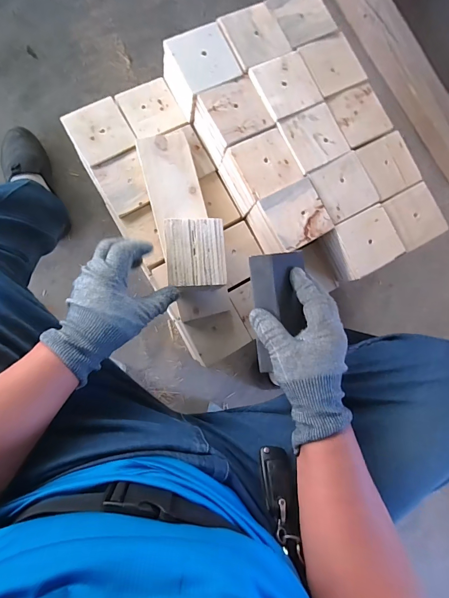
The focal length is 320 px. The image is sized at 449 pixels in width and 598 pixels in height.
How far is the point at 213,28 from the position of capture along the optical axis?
50.2cm

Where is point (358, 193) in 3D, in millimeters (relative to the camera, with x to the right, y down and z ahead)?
(214, -169, 517)

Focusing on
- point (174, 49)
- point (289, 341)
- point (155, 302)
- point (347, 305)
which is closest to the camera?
point (289, 341)

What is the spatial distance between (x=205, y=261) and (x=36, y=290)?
0.55 metres

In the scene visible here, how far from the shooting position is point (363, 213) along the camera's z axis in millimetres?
511

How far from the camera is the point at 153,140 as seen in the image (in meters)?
0.53

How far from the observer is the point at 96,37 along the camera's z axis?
34.50 inches

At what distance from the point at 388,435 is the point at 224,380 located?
1.626 ft

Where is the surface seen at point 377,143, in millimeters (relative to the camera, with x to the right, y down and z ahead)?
(247, -252, 524)

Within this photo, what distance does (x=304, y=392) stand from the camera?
33.6cm

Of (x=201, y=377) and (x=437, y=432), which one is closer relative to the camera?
(x=437, y=432)

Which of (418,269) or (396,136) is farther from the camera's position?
(418,269)

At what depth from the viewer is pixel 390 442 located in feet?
1.26

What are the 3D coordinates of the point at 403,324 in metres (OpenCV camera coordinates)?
(0.528, 0.074, 0.954)

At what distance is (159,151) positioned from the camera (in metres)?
0.53

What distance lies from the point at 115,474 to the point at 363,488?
244 mm

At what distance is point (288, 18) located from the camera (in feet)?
1.71

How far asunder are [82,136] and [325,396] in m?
0.53

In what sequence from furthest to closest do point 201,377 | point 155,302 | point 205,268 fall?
point 201,377 → point 205,268 → point 155,302

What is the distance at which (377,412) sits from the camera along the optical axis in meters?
0.40

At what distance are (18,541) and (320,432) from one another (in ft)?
0.88

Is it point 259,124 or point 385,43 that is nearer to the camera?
point 259,124

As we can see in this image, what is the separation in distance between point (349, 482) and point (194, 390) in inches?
21.24
